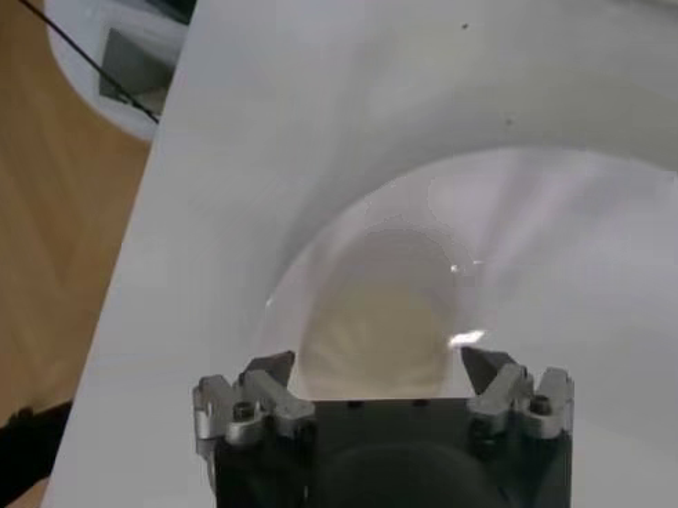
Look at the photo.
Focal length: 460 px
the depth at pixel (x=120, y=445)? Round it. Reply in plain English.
Maybe 30 centimeters.

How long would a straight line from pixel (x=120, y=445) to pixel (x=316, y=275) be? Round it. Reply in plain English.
Just about 18 centimeters.

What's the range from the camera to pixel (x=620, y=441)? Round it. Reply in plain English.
The depth is 24 centimeters.

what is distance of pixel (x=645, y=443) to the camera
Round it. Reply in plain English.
Close to 24 centimeters.

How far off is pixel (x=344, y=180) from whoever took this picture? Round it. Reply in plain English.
Pixel (x=344, y=180) sits about 27 centimeters away.

